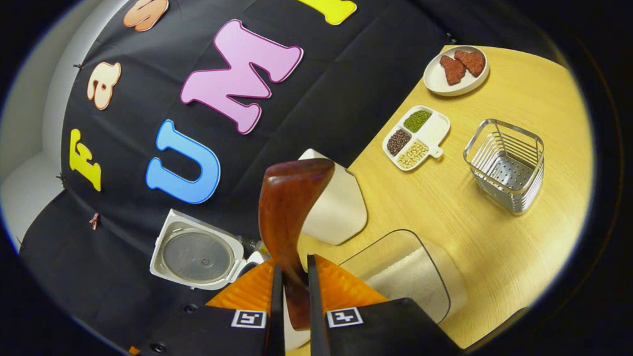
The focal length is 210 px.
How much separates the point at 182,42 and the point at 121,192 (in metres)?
0.808

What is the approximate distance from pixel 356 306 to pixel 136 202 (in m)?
1.029

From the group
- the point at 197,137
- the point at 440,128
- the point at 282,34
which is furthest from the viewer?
the point at 197,137

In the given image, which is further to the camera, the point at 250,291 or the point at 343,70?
the point at 343,70

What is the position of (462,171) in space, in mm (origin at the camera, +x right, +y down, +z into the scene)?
(256, -7, 283)

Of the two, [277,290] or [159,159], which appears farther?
[159,159]

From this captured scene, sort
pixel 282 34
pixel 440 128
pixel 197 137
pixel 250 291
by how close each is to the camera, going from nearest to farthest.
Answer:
pixel 250 291 < pixel 440 128 < pixel 282 34 < pixel 197 137

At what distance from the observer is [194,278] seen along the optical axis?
1.431 feet

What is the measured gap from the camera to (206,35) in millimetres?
434

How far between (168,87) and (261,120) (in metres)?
0.383

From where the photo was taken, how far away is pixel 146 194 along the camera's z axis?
0.661 metres

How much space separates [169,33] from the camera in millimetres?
389

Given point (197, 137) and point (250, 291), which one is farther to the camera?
point (197, 137)

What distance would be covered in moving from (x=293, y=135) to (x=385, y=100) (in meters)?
0.349

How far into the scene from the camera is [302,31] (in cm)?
47.7

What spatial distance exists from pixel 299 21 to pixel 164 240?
827 millimetres

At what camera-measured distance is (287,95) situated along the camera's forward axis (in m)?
0.588

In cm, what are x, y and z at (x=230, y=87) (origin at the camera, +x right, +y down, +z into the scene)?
(-26.9, -32.8, 54.6)

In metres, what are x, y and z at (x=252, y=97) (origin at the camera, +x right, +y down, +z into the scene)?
(-0.199, -0.293, 0.575)

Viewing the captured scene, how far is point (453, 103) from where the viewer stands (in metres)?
0.342

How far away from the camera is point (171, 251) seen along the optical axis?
39.4 centimetres

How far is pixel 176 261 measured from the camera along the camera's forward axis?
40.2 centimetres

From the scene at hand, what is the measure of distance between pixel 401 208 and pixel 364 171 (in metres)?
0.203
